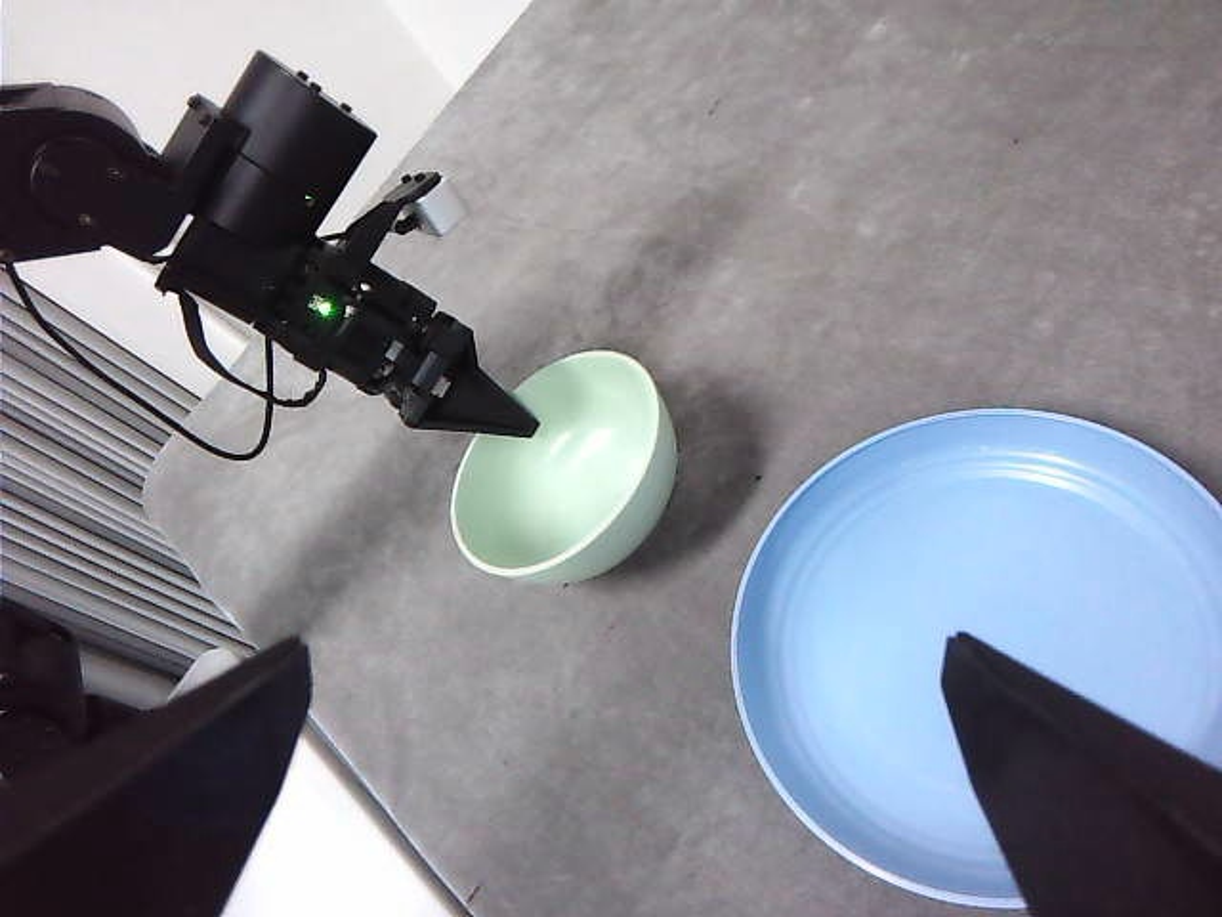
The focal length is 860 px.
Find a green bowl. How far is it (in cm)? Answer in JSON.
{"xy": [548, 507], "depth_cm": 49.1}
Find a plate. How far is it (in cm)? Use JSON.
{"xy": [1037, 533], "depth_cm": 36.9}
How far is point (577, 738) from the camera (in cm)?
42.8
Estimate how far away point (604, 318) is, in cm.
58.3
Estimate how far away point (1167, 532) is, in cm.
33.5
